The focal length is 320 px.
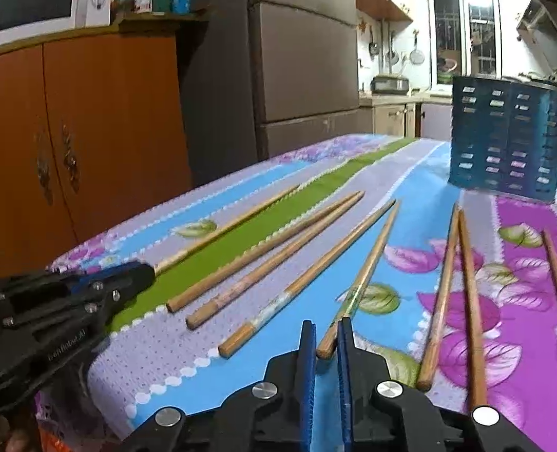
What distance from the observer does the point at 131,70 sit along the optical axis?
0.709 metres

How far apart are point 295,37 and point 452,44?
2884 millimetres

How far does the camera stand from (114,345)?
0.154m

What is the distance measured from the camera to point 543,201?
275mm

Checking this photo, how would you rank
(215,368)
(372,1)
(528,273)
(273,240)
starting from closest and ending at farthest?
1. (215,368)
2. (528,273)
3. (273,240)
4. (372,1)

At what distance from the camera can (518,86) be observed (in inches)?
9.78

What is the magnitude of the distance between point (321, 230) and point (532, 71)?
11.241ft

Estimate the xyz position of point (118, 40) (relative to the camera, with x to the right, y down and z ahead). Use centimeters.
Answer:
(-43.6, -48.4, 64.9)

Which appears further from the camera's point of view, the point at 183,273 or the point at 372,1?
the point at 372,1

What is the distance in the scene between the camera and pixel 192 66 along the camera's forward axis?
92.3 cm

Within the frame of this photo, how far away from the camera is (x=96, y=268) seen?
248 mm

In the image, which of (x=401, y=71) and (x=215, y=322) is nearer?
(x=215, y=322)

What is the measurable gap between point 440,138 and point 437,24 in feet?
4.534

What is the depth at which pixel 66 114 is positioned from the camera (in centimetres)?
59.9

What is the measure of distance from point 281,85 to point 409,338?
822 millimetres

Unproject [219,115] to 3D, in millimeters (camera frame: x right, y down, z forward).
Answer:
(-186, -337, 916)

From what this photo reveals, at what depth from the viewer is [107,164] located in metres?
0.725
